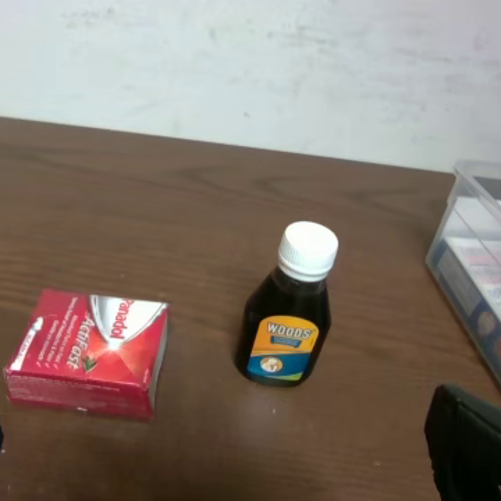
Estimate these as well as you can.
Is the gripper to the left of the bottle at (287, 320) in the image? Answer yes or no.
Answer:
Yes.
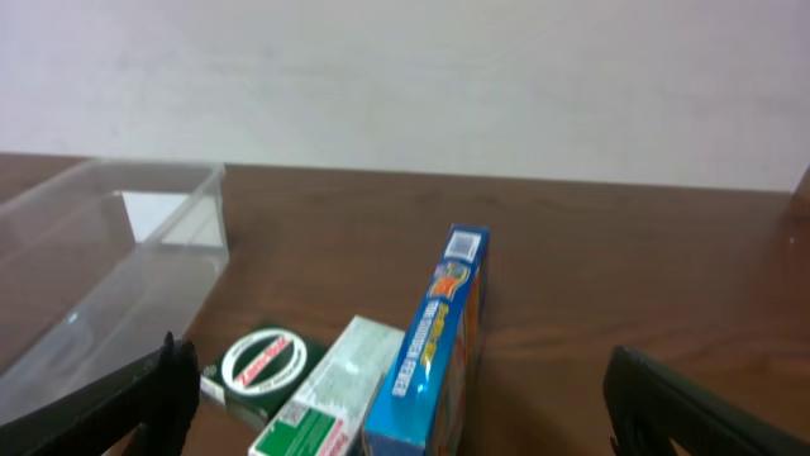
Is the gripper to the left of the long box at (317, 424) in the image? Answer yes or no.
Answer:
No.
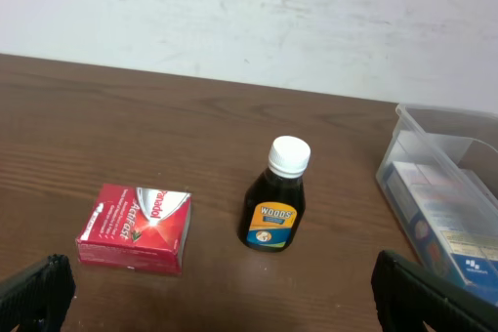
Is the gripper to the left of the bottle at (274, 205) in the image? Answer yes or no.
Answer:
Yes.
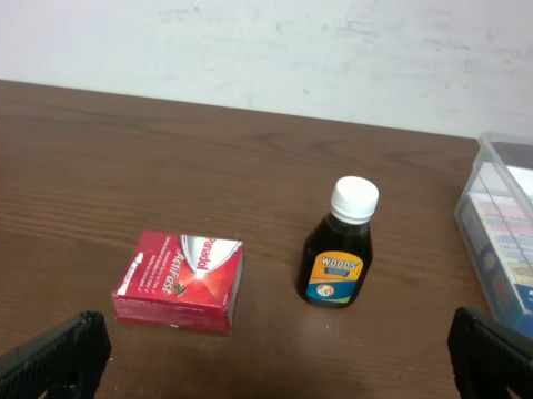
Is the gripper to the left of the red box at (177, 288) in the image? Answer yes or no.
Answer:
No.
